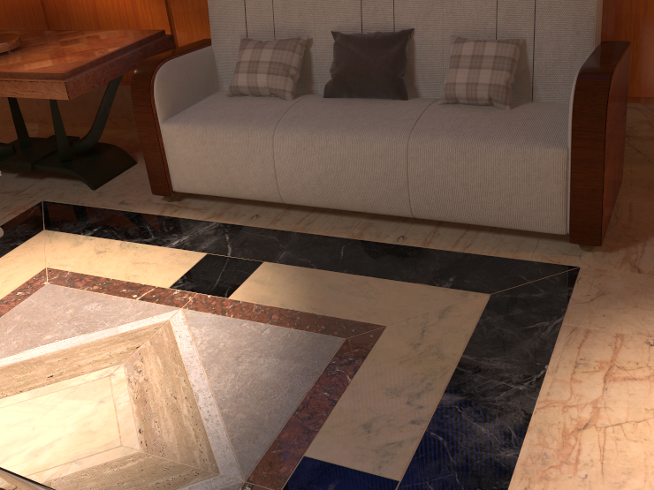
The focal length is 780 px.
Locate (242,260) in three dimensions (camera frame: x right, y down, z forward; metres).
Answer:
(-0.30, 0.05, 2.78)

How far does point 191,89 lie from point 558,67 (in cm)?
147

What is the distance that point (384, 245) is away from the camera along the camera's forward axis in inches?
109

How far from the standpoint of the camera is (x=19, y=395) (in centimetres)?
223

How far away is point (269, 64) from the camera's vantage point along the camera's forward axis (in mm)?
3035

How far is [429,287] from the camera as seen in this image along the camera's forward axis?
8.18 ft

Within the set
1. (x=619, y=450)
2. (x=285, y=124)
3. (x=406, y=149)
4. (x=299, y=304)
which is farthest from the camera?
(x=285, y=124)

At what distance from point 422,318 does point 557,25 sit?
3.74ft

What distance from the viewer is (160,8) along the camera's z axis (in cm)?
369

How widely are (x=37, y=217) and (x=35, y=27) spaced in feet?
4.41

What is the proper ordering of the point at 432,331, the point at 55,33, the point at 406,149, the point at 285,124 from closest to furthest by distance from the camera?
the point at 432,331
the point at 406,149
the point at 285,124
the point at 55,33

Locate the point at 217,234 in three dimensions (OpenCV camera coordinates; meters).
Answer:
(-0.42, -0.04, 2.98)

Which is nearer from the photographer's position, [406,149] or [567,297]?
[567,297]

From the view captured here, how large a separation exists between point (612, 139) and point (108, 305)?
1.71 meters

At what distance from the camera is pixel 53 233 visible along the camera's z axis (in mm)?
3146

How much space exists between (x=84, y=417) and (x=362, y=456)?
30.3 inches

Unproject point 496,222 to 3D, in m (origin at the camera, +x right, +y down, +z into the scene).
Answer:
(0.57, -0.08, 2.64)

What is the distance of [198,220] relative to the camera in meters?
3.11

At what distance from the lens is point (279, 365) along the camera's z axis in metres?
2.22

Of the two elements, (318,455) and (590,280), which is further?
(590,280)

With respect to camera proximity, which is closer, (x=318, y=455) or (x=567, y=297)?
(x=318, y=455)

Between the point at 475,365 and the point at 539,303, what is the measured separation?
35cm

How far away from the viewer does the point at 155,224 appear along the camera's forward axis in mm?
3113
